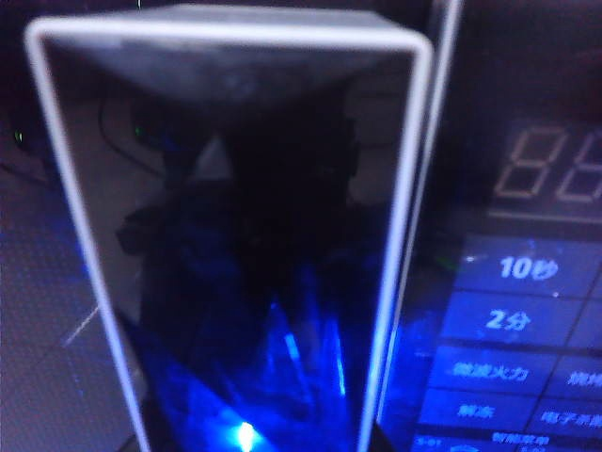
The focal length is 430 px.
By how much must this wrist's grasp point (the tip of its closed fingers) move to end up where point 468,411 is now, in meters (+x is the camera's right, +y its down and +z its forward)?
(0.051, 0.011, 0.016)

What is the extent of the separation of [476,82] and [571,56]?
15mm

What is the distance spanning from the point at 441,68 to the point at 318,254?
0.040 m

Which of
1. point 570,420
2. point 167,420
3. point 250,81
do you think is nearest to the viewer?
point 250,81

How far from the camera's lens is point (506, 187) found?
83 millimetres

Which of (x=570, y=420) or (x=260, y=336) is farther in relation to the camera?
(x=570, y=420)

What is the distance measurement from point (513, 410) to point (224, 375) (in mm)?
81

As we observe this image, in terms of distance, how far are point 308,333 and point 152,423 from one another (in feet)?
0.112

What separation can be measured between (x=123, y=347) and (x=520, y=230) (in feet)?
0.252

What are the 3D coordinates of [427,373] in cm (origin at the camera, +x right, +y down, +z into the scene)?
(3.0, 3.7, 10.7)

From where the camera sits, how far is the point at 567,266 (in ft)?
0.292

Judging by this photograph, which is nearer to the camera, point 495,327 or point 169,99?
point 169,99

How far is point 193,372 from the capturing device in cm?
7.0

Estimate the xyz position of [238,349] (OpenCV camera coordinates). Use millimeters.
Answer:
(-11, 20, 68)

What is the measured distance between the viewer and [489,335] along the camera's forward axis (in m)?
0.100

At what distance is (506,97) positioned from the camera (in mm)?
75

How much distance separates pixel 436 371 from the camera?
10.6 cm

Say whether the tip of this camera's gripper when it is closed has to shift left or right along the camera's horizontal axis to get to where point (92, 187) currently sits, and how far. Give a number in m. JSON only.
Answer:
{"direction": "left", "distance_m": 0.020}

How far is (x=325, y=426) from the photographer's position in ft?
0.247

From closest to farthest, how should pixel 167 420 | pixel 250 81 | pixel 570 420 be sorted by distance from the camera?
pixel 250 81
pixel 167 420
pixel 570 420

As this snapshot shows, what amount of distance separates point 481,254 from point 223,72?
66mm

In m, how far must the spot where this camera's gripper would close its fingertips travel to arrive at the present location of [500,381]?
0.058

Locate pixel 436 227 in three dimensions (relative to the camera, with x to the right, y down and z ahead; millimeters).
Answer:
(27, 1, 88)

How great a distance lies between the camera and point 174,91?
2.02 inches

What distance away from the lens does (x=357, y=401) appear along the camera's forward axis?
0.073 metres

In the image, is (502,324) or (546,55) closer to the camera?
(546,55)
